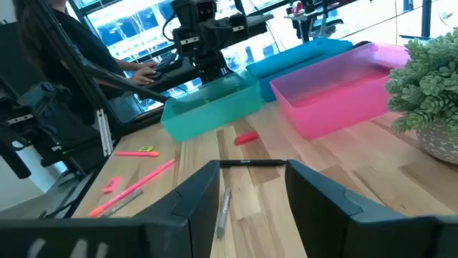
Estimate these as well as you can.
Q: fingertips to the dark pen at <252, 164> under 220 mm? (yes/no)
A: No.
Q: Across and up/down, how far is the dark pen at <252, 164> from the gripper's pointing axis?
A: Right 21 mm; down 140 mm.
